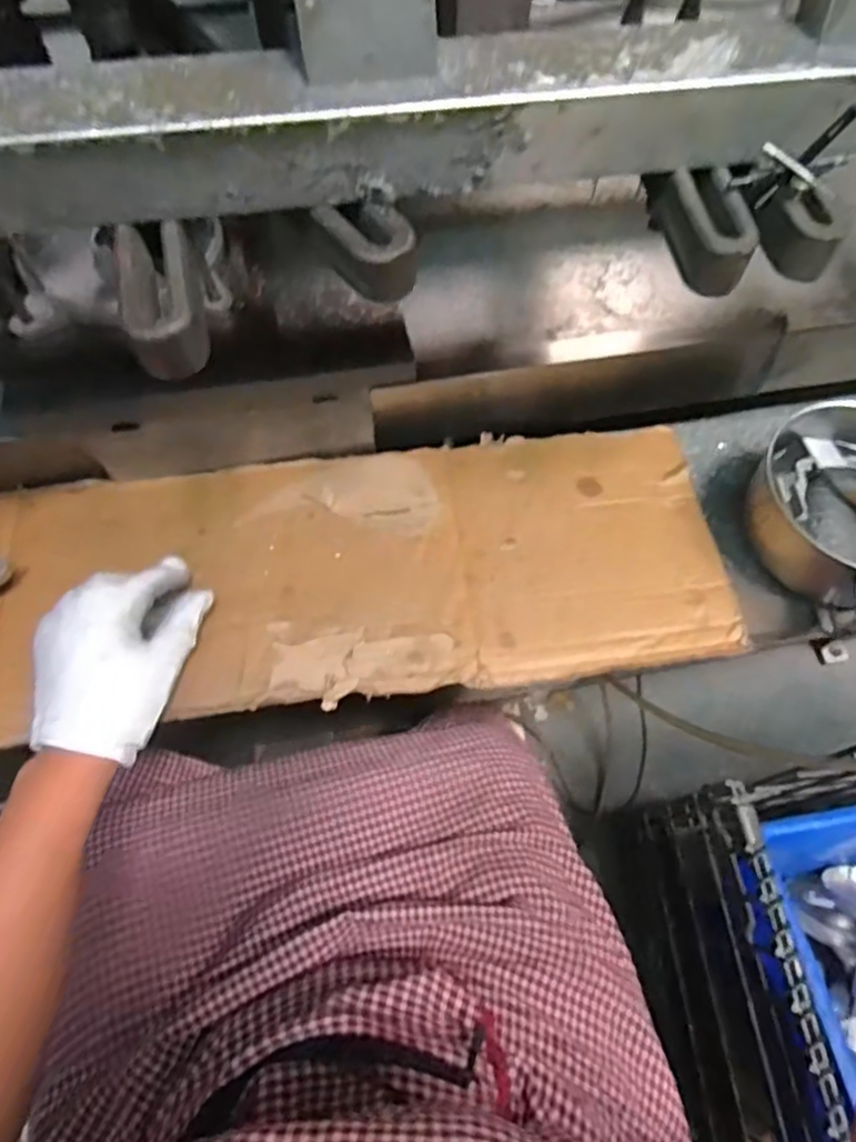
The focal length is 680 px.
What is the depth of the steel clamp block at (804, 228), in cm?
33.1
